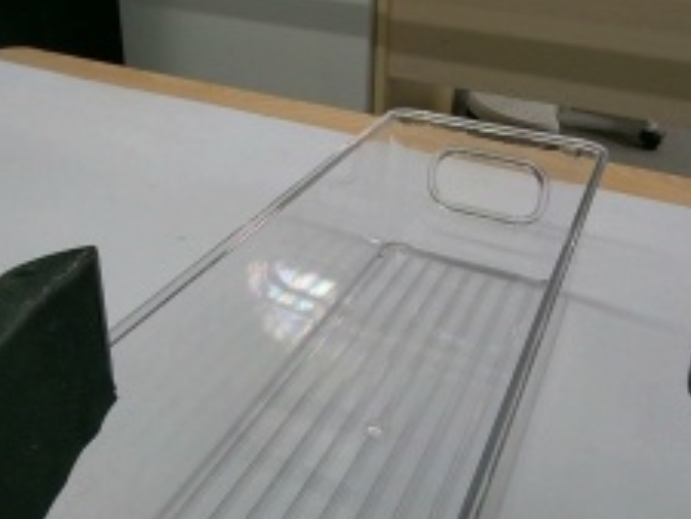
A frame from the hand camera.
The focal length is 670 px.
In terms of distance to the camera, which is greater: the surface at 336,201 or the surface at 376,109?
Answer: the surface at 376,109
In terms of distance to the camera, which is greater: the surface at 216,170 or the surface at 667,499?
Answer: the surface at 216,170
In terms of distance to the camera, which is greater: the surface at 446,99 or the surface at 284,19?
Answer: the surface at 446,99
